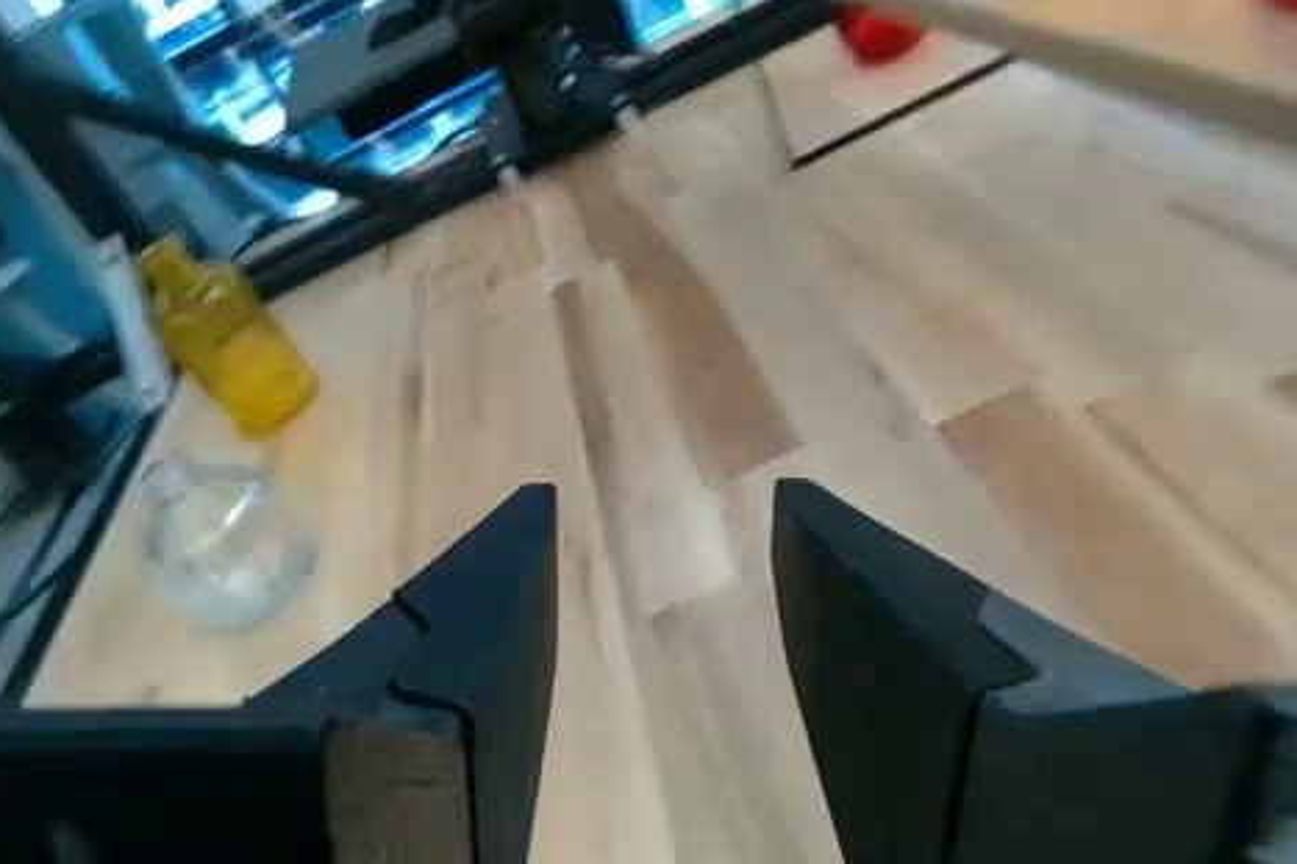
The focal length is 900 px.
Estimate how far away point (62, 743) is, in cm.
3.5
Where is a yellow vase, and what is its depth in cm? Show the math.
Pixel: (226, 340)
Opposite edges: (153, 244), (284, 420)
Span in pixels = √((284 - 153)² + (420 - 244)²) = 219 px
True span ≈ 13.2 cm
Depth = focal length · true span / span in pixels = 900 · 13.2 / 219 = 54.2 cm
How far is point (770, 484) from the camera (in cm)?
34.8
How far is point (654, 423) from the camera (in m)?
0.409
